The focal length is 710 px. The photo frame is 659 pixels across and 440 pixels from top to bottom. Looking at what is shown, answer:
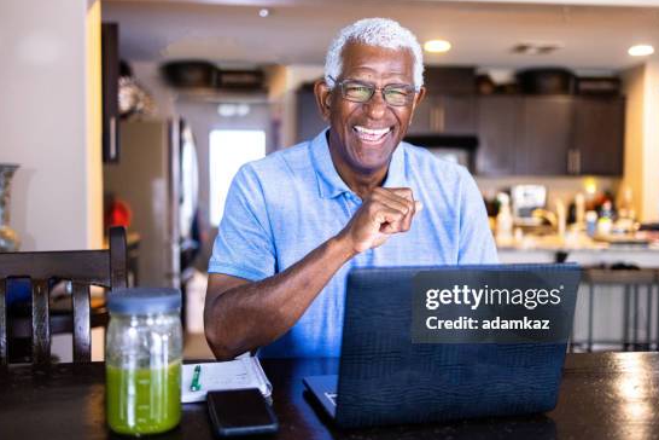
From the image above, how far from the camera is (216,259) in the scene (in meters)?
1.44

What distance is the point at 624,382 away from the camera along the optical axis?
112 cm

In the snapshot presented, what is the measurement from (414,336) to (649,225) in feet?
15.7

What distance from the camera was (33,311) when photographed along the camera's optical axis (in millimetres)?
1428

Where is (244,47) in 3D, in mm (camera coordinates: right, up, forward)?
(-699, 1415, 5839)

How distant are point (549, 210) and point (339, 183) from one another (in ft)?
19.2

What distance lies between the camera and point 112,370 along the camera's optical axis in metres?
0.85

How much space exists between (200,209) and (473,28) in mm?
4592

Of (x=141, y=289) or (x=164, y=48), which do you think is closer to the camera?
(x=141, y=289)

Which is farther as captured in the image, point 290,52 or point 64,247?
point 290,52

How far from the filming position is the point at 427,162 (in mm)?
1671

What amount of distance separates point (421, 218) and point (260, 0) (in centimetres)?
213

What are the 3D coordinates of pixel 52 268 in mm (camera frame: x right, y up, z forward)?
(-568, -100, 1461)

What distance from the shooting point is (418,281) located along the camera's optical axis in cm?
83

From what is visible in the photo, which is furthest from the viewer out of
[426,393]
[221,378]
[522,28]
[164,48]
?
[164,48]

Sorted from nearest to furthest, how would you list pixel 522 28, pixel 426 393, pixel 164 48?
pixel 426 393
pixel 522 28
pixel 164 48

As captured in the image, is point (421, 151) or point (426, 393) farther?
point (421, 151)

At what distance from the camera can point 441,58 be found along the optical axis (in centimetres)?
618

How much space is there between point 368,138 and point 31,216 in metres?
2.17

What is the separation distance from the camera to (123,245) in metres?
1.49

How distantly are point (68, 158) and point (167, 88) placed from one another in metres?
3.62

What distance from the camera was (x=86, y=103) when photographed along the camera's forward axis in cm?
316

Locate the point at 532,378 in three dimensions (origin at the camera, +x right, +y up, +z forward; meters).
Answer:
(0.27, -0.21, 0.92)
